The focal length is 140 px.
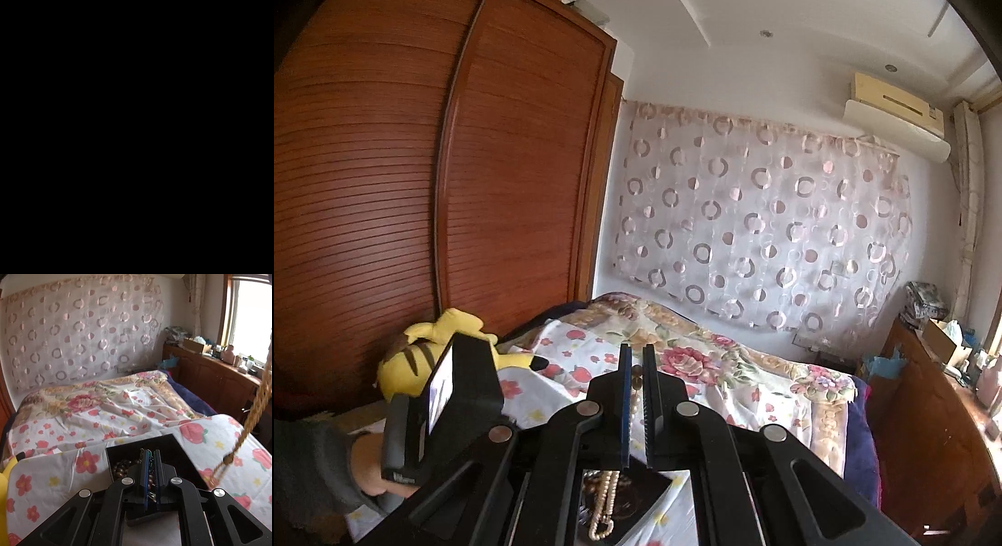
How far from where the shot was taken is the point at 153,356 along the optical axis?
2046 millimetres

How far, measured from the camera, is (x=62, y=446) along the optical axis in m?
0.520

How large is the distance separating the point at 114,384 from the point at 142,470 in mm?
1132

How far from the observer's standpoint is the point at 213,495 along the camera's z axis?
55mm

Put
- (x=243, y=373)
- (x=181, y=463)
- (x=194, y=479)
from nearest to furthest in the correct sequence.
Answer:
(x=194, y=479) < (x=181, y=463) < (x=243, y=373)

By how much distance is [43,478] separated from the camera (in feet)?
0.689

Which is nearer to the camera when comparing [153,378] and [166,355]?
[153,378]

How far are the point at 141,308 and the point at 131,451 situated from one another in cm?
199.1

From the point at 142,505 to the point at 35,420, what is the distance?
92.9cm

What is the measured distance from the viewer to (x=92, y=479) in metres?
0.224

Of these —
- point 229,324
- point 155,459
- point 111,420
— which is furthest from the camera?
point 229,324

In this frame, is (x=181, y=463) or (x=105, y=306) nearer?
(x=181, y=463)

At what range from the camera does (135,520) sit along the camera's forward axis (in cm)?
12.5

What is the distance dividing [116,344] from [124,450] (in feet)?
6.014

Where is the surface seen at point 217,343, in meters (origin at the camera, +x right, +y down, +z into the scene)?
(1.101, -0.952, 1.504)

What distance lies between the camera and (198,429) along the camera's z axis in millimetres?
338

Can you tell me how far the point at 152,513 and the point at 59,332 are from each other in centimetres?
192.7

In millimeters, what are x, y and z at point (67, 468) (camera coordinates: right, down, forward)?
(-145, 116, 238)

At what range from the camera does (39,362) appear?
141.5 cm

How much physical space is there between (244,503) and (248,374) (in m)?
1.455

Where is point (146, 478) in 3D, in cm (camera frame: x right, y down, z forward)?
(0.6, 4.3, 7.8)

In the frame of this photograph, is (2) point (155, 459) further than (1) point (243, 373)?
No

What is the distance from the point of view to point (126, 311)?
1506 millimetres
